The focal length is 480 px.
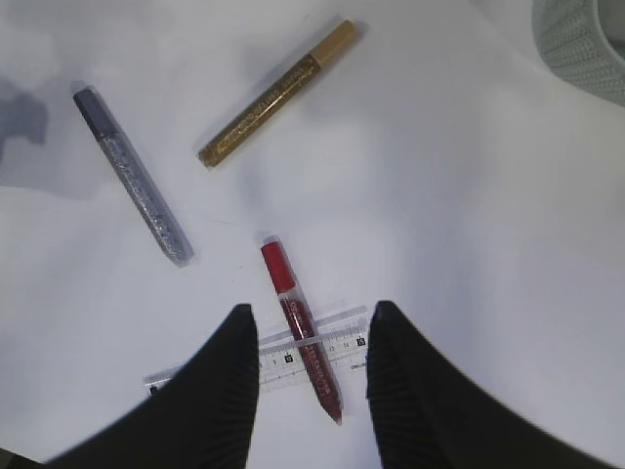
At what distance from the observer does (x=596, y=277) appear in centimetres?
32.0

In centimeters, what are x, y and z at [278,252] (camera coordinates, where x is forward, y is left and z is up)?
(31.8, 2.4, -2.4)

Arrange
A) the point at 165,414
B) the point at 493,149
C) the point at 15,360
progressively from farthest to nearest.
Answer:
1. the point at 15,360
2. the point at 493,149
3. the point at 165,414

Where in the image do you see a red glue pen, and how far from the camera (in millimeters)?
(301, 331), 320 millimeters

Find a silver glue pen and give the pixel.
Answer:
[132, 176]

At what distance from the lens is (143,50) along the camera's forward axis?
31.9 centimetres

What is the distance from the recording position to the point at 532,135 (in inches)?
12.31

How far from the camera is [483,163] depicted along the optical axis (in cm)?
31.6

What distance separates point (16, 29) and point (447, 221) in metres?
0.31

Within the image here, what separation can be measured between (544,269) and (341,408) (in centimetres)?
16.6

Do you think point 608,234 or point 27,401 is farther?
point 27,401

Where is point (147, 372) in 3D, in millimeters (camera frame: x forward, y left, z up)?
(340, 118, -110)

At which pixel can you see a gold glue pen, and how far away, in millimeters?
[278, 93], 307 millimeters

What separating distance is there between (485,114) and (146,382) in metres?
0.29

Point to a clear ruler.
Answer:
(284, 357)

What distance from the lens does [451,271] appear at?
0.32 m

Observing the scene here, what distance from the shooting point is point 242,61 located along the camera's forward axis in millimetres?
317

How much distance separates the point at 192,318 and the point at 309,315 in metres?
0.08

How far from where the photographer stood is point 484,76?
311mm

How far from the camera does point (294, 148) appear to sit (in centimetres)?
32.1
